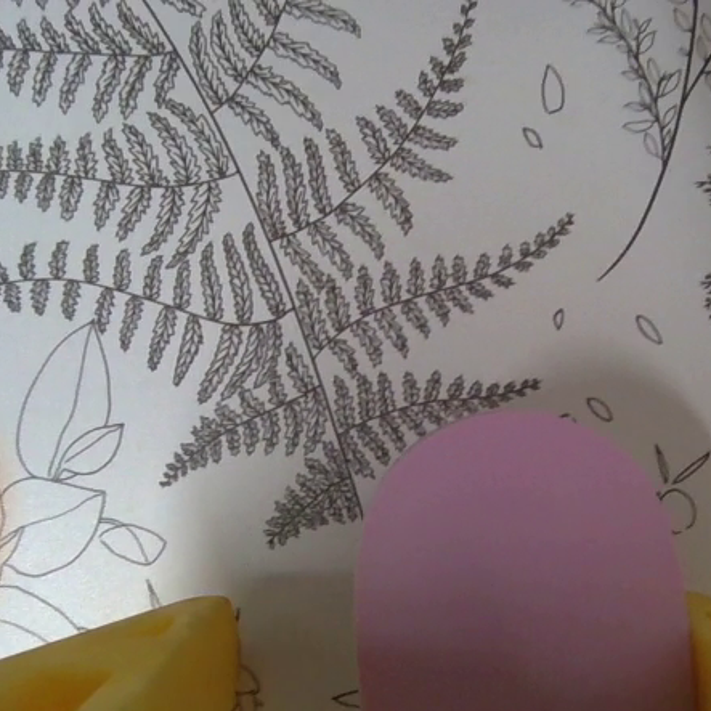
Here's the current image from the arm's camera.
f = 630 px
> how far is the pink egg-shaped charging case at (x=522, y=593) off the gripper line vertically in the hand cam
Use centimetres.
1.7 cm up
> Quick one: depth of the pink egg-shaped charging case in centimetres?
around 7.5 cm
